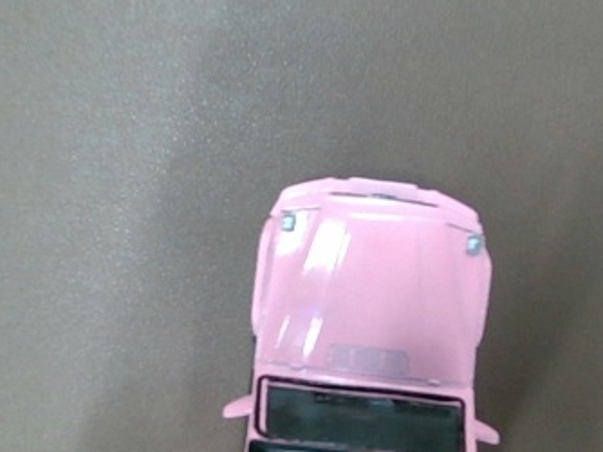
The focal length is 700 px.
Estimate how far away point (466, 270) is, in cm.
14.0
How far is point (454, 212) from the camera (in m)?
0.142
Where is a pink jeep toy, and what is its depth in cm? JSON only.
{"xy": [372, 275], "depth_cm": 13.5}
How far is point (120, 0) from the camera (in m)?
0.162
